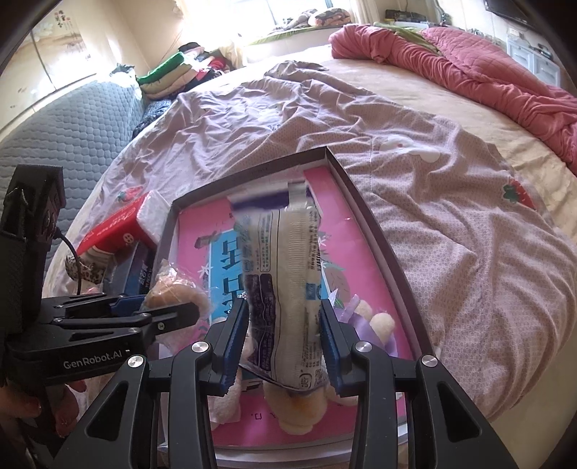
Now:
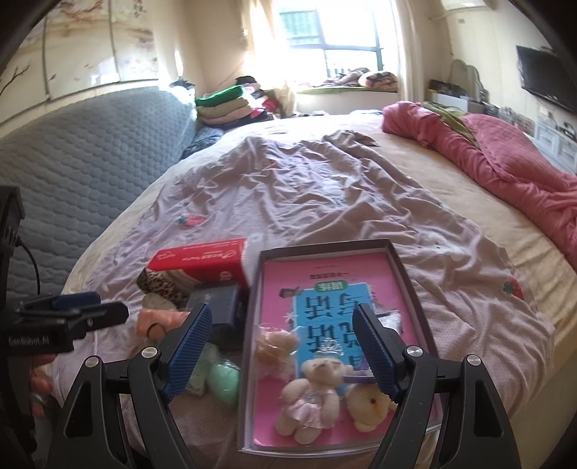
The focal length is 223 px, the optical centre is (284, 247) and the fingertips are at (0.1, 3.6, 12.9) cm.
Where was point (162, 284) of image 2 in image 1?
[82, 266]
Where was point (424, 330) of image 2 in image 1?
[389, 262]
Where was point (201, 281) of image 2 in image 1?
[112, 252]
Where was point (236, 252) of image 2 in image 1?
[135, 209]
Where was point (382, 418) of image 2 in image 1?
[318, 416]
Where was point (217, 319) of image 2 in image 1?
[117, 290]
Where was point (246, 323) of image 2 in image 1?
[150, 288]
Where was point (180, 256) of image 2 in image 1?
[97, 231]
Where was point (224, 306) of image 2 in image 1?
[124, 273]
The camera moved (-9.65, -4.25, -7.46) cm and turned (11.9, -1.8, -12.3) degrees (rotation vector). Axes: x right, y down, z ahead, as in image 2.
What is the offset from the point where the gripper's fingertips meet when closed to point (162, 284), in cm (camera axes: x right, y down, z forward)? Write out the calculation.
Same point in image 1: (82, 266)
Lens distortion: too large to triangulate
Depth by eye ≈ 28.5 cm
Right of the camera ≈ -17.6 cm
Down from the camera ≈ 5.4 cm
Offset = (right, down, depth) - fingertips = (-17.6, 5.4, 28.5) - (0.1, 3.6, 12.9) = (-17.7, 1.8, 15.6) cm
Between the fingers? no
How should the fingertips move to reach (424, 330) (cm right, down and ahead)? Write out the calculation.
Same point in image 1: (389, 262)
Lens distortion: too large to triangulate
Depth by eye ≈ 22.7 cm
Right of the camera ≈ 17.7 cm
Down from the camera ≈ 10.5 cm
Offset = (right, down, depth) - fingertips = (17.7, 10.5, 22.7) - (0.1, 3.6, 12.9) = (17.6, 6.9, 9.8) cm
Between the fingers? no
